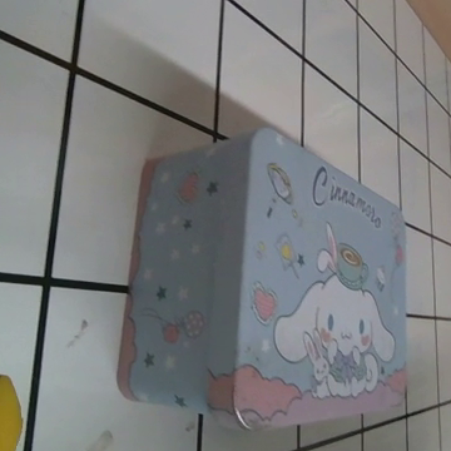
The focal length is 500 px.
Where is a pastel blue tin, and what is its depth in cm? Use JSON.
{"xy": [269, 278], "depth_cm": 21.2}
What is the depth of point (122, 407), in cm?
23.4
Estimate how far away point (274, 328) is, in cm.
21.1
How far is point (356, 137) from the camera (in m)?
0.471
